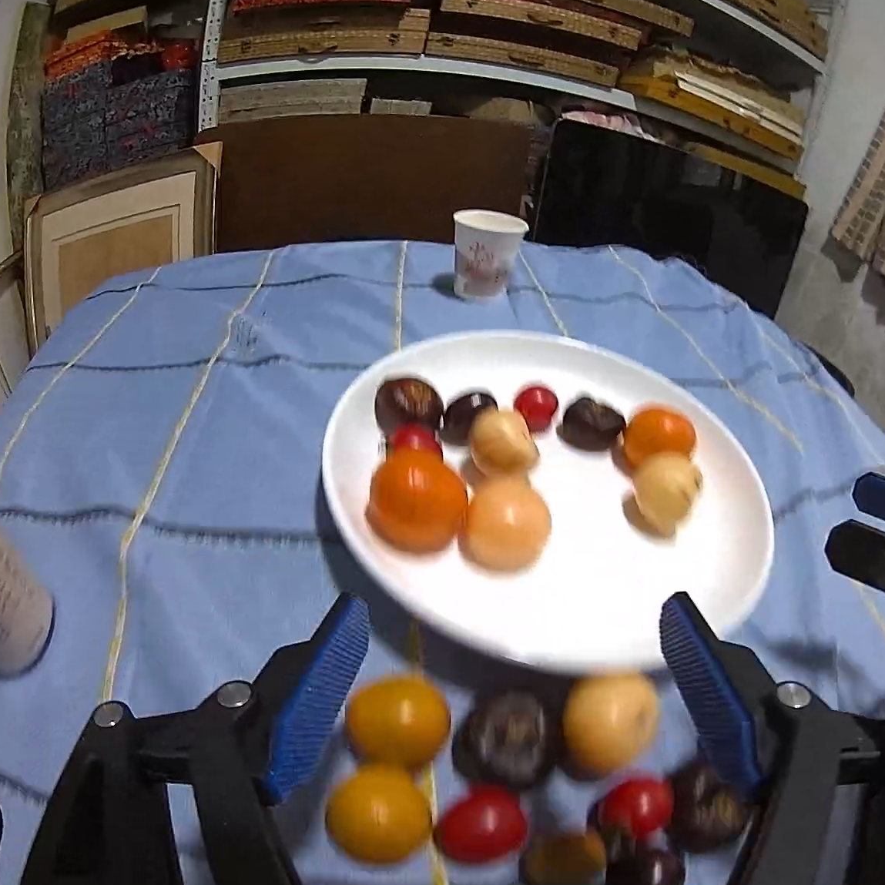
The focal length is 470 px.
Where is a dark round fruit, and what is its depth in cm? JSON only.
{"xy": [590, 425], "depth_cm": 29.2}
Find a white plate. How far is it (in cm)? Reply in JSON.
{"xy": [581, 609], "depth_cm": 21.9}
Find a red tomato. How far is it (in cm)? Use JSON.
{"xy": [483, 828], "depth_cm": 12.9}
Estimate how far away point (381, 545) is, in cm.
20.8
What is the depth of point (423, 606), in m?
0.170
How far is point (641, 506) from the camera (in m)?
0.249
